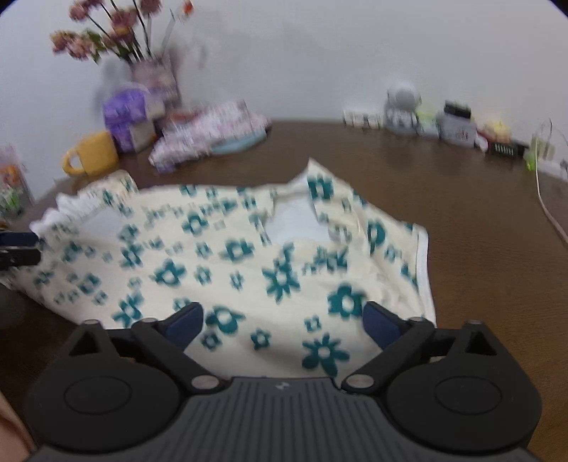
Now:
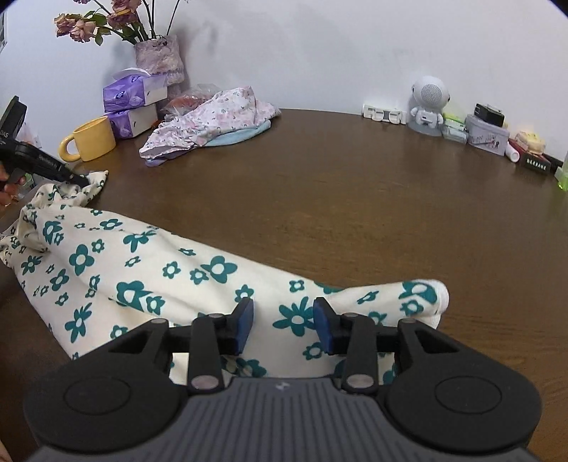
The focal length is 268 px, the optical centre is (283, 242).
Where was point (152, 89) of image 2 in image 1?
[151, 104]
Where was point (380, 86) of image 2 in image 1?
[358, 93]
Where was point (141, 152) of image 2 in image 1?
[152, 161]
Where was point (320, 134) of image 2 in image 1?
[311, 139]
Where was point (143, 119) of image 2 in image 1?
[141, 134]
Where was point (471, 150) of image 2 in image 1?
[444, 144]
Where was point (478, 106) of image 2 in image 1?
[446, 102]
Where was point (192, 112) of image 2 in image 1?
[191, 123]
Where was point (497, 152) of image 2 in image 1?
[467, 142]
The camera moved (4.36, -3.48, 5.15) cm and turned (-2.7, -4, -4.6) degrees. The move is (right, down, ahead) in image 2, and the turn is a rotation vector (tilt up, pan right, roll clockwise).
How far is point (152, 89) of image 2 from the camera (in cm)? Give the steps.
Same point in image 1: (151, 104)
Lens distortion: too large to triangulate
Depth ≈ 48.4 cm
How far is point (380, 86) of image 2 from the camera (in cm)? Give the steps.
Same point in image 1: (358, 93)
Lens distortion: too large to triangulate
Depth ≈ 52.1 cm
